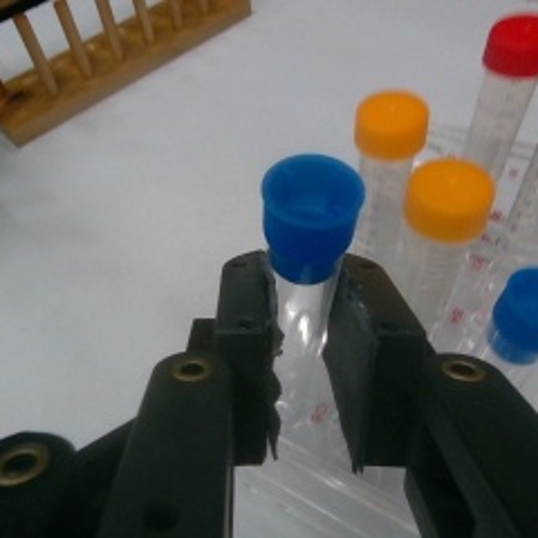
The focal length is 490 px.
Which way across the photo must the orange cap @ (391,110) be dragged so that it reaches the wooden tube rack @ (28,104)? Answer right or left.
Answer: left
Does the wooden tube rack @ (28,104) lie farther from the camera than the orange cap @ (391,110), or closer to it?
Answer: farther
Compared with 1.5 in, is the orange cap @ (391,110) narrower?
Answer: Yes.
